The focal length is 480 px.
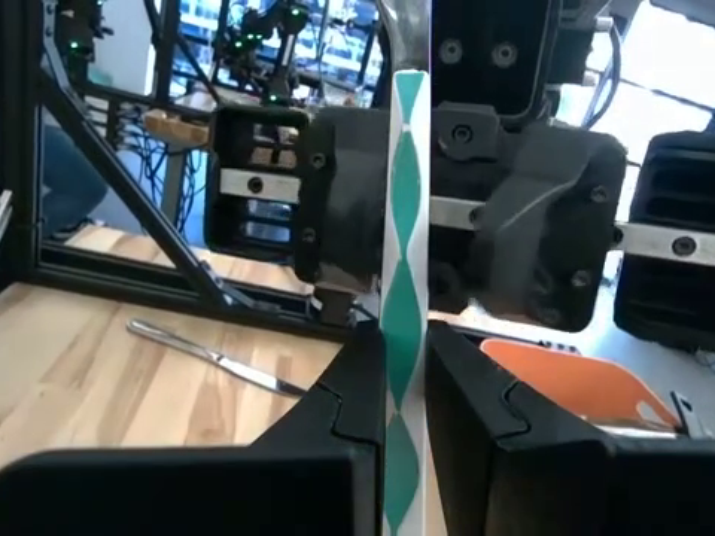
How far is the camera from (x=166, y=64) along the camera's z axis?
1.75 m

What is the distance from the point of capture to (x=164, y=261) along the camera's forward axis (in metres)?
0.67

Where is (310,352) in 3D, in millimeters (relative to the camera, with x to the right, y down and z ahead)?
(-55, 99, 576)

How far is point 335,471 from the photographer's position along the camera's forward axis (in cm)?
3.5

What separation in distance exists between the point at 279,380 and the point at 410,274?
0.44 metres

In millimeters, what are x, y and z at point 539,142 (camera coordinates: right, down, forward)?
(56, -38, 146)

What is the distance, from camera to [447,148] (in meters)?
0.16

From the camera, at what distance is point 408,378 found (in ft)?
0.31

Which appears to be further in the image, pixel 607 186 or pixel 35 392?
pixel 35 392

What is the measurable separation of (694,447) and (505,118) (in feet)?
0.50

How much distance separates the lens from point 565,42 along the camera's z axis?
0.541 ft

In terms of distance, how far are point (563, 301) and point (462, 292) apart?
0.110 feet

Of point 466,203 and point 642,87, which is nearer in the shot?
point 466,203

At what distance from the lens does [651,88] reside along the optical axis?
4.42 m

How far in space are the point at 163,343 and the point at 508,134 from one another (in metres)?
0.46

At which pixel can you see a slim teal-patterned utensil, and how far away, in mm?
(405, 224), 99 mm

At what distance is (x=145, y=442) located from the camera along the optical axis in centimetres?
39.8
